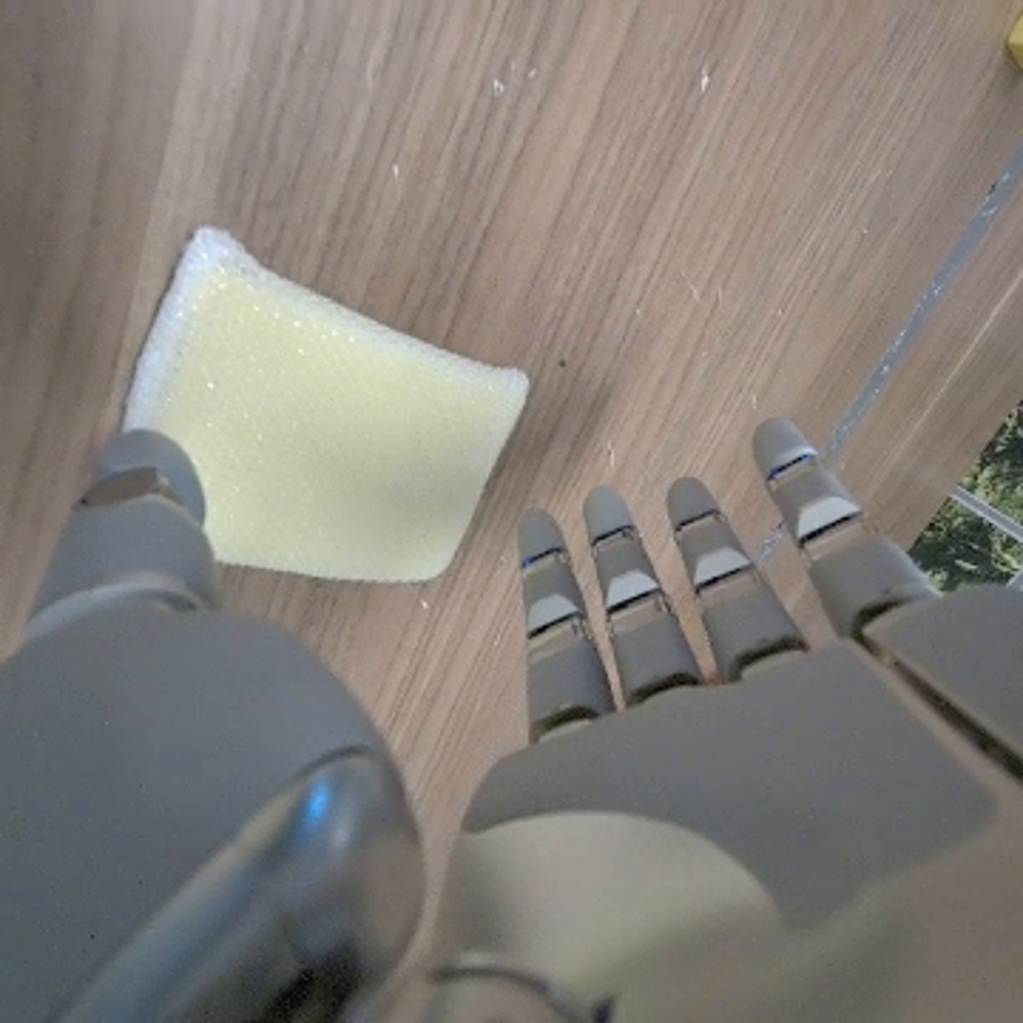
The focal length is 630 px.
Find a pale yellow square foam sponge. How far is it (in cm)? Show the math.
Pixel: (319, 427)
Edge pixels: (140, 357), (471, 514)
Size in the image = sqrt((471 - 140)^2 + (514 - 357)^2) = 366 px
Actual size: about 10.8 cm
Distance from the camera = focal length * actual size / size in the image = 630 * 10.8 / 366 = 18.6 cm
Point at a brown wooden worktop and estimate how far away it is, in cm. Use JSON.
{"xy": [598, 171], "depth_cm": 19.4}
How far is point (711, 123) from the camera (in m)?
0.208
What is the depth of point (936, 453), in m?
0.490
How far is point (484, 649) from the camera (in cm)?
29.5
